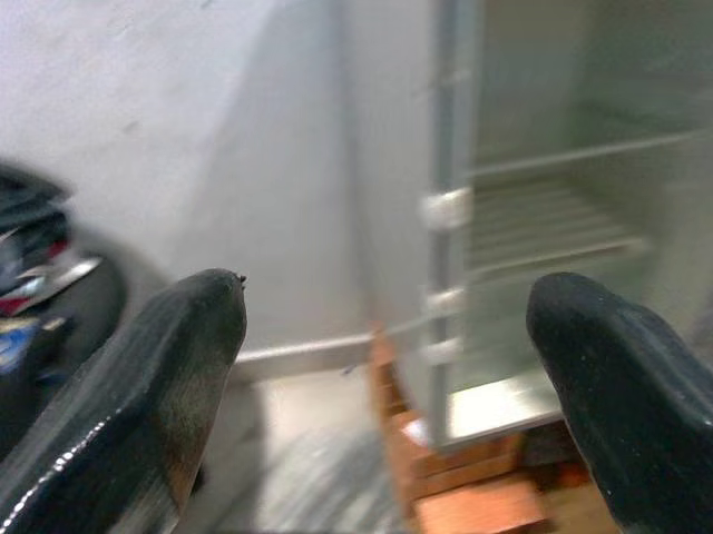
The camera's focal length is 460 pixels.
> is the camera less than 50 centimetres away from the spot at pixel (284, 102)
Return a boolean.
False
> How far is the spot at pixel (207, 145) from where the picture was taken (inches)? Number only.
32.5
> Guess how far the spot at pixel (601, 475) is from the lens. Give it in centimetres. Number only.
7.5
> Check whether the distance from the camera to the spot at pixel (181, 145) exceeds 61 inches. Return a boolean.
False
